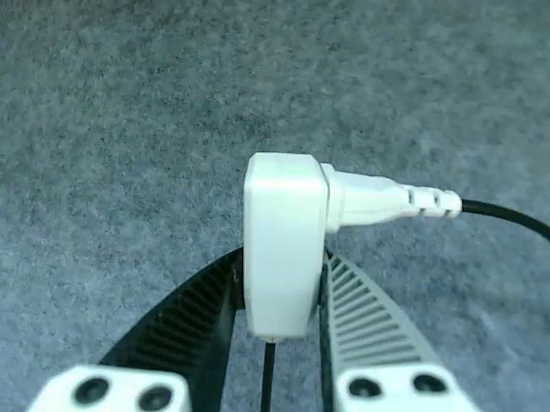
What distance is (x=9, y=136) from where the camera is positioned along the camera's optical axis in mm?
232

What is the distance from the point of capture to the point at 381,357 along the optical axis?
0.083 metres

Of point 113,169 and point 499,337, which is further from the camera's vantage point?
point 113,169

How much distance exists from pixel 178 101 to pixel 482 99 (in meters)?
0.137

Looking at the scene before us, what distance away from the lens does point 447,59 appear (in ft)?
0.511

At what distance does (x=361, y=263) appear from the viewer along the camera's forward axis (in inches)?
6.43

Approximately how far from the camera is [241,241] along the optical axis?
0.601 ft

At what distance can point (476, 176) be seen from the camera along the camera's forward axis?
0.151m

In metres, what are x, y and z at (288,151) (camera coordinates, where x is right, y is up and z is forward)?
(0.006, 0.025, 0.177)

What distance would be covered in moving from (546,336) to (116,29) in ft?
0.789

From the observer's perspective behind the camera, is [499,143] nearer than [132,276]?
Yes

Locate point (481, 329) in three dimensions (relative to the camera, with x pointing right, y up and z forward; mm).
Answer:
(78, -47, 148)

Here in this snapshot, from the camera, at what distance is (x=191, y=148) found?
0.194 meters

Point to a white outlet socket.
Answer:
(284,227)

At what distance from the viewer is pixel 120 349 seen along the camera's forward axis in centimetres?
8.4

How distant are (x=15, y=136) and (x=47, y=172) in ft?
0.106

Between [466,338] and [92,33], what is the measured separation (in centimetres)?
23.5

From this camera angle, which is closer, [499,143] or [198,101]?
[499,143]
